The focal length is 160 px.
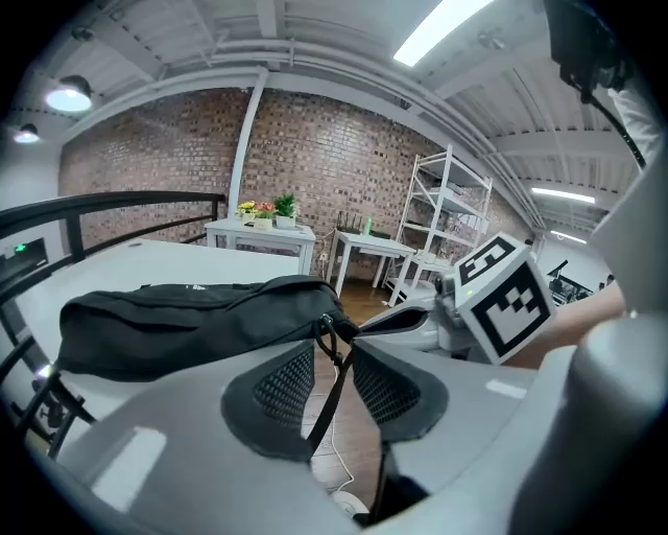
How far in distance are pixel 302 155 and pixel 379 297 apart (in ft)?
6.630

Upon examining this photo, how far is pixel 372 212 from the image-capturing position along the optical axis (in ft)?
6.529

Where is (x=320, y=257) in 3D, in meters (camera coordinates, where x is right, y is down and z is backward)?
(-0.174, -0.071, -2.044)

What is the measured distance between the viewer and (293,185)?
1699 mm

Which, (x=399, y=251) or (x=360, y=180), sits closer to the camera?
(x=399, y=251)

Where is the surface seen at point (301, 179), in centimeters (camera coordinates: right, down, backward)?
(-38.7, -97.9, -169.2)

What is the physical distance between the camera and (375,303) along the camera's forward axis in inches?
74.68

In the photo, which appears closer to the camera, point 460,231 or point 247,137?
point 247,137

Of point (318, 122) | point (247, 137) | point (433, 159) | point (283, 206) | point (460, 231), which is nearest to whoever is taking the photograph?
point (283, 206)

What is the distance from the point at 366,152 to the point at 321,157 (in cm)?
57.3

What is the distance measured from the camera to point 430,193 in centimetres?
160.5

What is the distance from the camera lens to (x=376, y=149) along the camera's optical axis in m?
1.715

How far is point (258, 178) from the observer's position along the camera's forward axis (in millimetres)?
1587

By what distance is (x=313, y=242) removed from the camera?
113.7 cm

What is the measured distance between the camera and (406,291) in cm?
195.3

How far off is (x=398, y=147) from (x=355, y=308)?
2146 millimetres

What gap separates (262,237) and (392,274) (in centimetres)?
193.8
